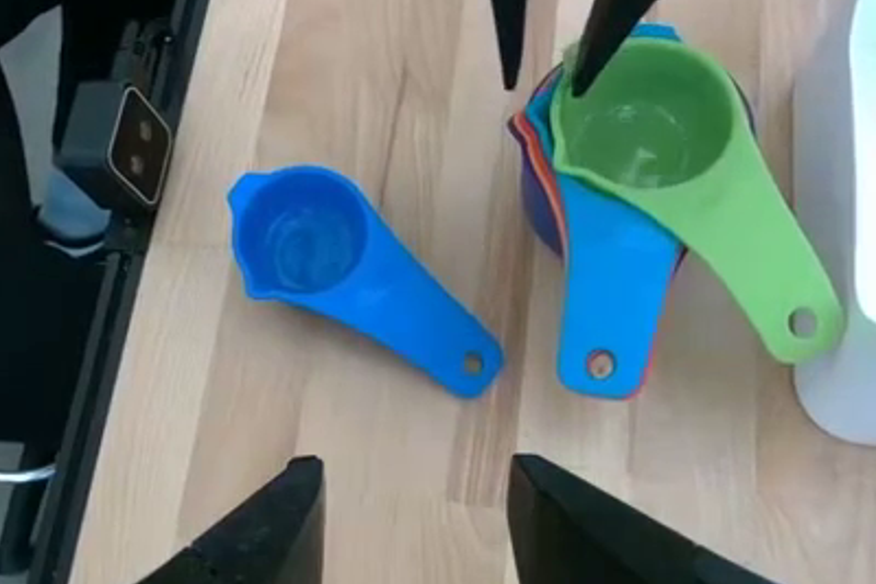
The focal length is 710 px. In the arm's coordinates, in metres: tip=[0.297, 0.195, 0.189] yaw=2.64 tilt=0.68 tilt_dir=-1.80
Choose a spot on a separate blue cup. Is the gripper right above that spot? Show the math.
Separate blue cup: pixel (325, 261)
Where the gripper would land: (473, 542)
Error right in the picture ≈ -0.060 m
Error up in the picture ≈ 0.127 m
Picture right, in the arm's axes = (cos(yaw), sin(yaw)) = (cos(2.64), sin(2.64)) = (-0.877, 0.481)
Picture up, in the arm's axes = (-sin(yaw), cos(yaw)) = (-0.481, -0.877)
Move = error right · picture right + error up · picture up = -0.060 · (-0.877, 0.481) + 0.127 · (-0.481, -0.877) = (-0.008, -0.140) m
Goal = tip + move = (0.297, 0.195) + (-0.008, -0.140) = (0.289, 0.055) m
Length of the move = √((-0.008)² + (-0.140)²) = 0.140 m
Lined up (within 0.02 m)? 0.140 ≥ 0.02, so no
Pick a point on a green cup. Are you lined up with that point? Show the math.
Green cup: pixel (655, 138)
Where the gripper would land: (473, 542)
Error right in the picture ≈ 0.083 m
Error up in the picture ≈ 0.155 m
Picture right, in the arm's axes = (cos(yaw), sin(yaw)) = (cos(2.64), sin(2.64)) = (-0.877, 0.481)
Picture up, in the arm's axes = (-sin(yaw), cos(yaw)) = (-0.481, -0.877)
Move = error right · picture right + error up · picture up = 0.083 · (-0.877, 0.481) + 0.155 · (-0.481, -0.877) = (-0.147, -0.096) m
Goal = tip + move = (0.297, 0.195) + (-0.147, -0.096) = (0.150, 0.099) m
Length of the move = √((-0.147)² + (-0.096)²) = 0.176 m
Lined up (within 0.02 m)? 0.176 ≥ 0.02, so no
